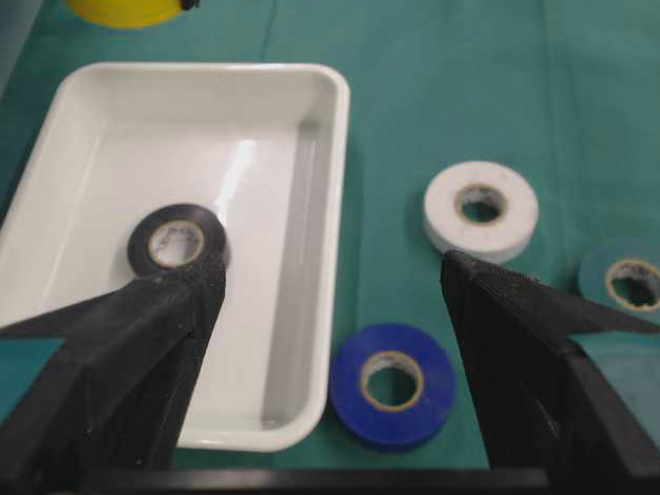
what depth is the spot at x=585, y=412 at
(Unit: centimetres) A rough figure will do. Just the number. 8
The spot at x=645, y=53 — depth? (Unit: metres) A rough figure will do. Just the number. 0.56
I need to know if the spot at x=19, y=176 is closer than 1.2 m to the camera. Yes.
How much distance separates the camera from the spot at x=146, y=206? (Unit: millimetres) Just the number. 502
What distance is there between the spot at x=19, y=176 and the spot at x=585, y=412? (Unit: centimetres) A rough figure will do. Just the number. 53
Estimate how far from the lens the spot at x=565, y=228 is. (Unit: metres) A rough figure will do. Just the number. 0.47
